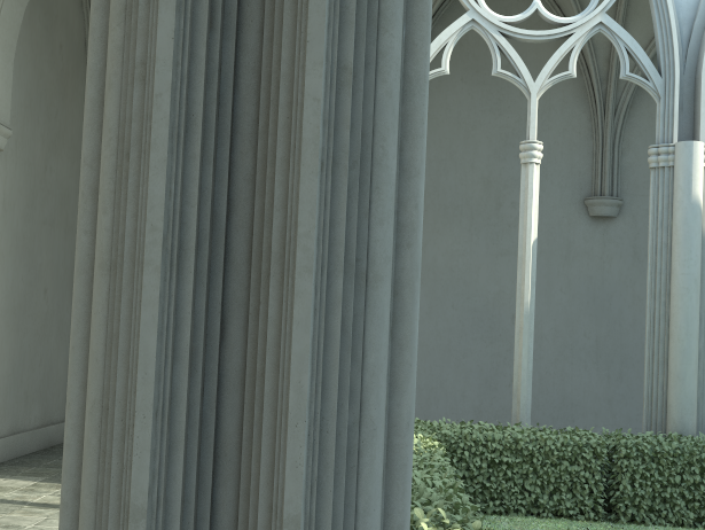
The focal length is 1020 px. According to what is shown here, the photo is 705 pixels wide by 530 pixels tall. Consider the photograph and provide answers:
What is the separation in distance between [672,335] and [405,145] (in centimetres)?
882

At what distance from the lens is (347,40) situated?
2.82 meters

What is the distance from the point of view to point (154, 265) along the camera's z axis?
272 centimetres

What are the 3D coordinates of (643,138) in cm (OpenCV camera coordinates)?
(440, -192, 1571)

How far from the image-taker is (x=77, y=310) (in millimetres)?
3011

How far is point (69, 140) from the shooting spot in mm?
14911

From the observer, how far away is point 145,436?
268 cm

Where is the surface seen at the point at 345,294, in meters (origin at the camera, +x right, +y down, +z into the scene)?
(-0.02, 0.08, 2.81)

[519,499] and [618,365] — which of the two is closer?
[519,499]

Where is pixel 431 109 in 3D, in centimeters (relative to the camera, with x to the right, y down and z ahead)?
(121, -240, 1584)

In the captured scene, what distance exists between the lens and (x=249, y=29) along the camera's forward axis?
2964 mm

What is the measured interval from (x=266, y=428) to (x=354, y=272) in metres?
0.50

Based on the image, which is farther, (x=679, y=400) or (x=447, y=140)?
(x=447, y=140)

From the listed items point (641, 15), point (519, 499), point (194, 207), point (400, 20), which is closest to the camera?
point (194, 207)

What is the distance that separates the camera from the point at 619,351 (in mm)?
15487

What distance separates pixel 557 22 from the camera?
11.6m

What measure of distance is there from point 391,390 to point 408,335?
17 centimetres

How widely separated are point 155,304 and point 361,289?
579mm

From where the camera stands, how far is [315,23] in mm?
2750

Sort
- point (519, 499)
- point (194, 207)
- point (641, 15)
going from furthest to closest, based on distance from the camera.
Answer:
point (641, 15) > point (519, 499) > point (194, 207)

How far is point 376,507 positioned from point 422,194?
36.1 inches

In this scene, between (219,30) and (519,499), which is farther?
(519,499)

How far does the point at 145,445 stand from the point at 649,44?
14.1 meters
